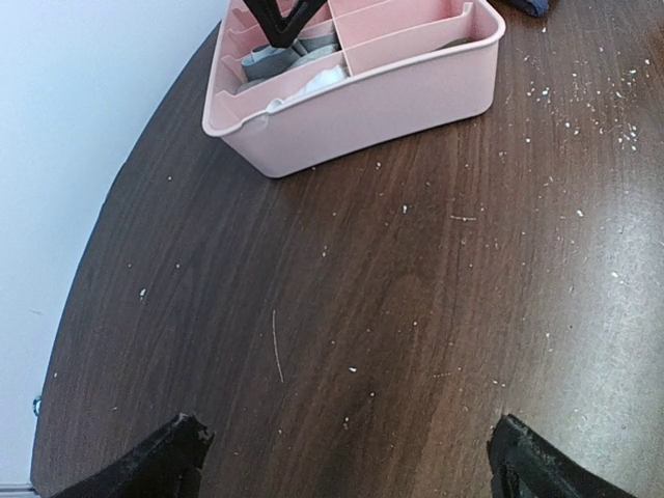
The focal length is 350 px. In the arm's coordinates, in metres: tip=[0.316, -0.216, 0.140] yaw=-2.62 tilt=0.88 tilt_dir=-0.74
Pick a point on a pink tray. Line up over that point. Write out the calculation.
Pink tray: pixel (407, 87)
Spot straight below the gripper: (414, 416)
Error right in the image ≈ 0.023 m (as if seen from straight overhead; perspective puts the point's pixel left of the landing spot)
Error up in the image ≈ 0.207 m
Image right, in the arm's axes = (cos(yaw), sin(yaw)) = (cos(-2.62), sin(-2.62)) = (-0.867, -0.498)
Image up, in the arm's axes = (-sin(yaw), cos(yaw)) = (0.498, -0.867)
Move = error right × image right + error up × image up = 0.023 × (-0.867, -0.498) + 0.207 × (0.498, -0.867) = (0.083, -0.191) m
Target = tip + move = (0.316, -0.216) + (0.083, -0.191) = (0.399, -0.407) m
Distance to move = √(0.083² + (-0.191)²) = 0.208 m
Lined up before moving (within 0.02 m)? 0.208 ≥ 0.02, so no
